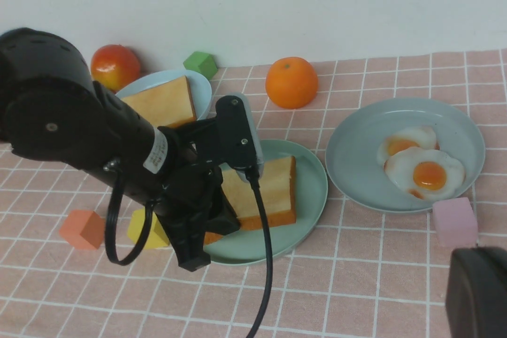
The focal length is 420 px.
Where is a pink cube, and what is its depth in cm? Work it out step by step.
Position in the image: (454, 221)
Opposite edges: (435, 227), (476, 220)
Apparent size = sqrt((476 - 435)^2 + (227 - 220)^2) = 42 px
Actual size: about 3.9 cm
Depth = focal length * actual size / apparent size = 420 * 3.9 / 42 = 39.0 cm
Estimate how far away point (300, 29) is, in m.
0.65
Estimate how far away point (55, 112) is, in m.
0.25
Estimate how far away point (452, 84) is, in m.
0.59
